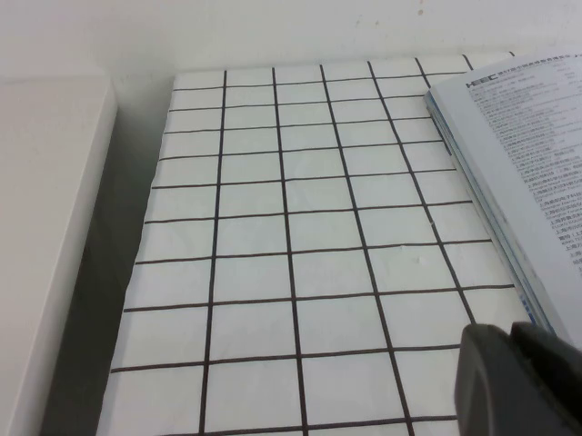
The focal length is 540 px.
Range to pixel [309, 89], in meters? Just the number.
0.522
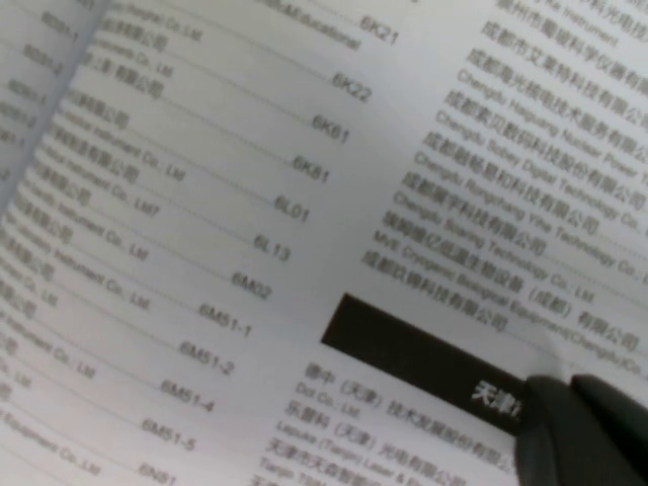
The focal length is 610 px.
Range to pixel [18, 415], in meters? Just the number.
0.125
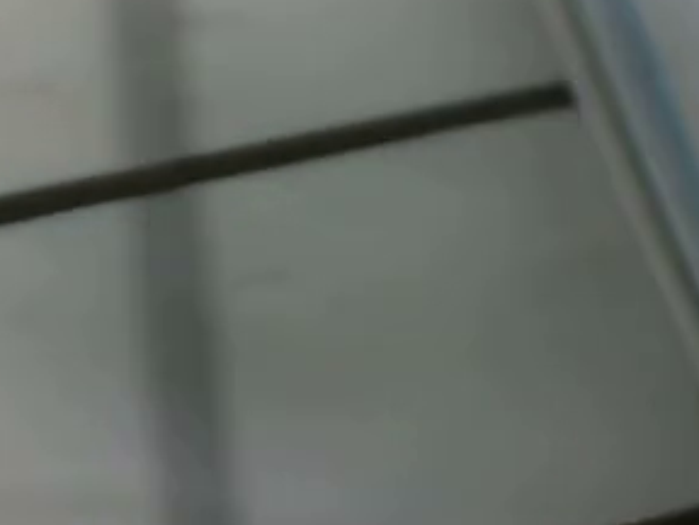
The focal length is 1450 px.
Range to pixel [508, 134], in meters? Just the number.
0.142
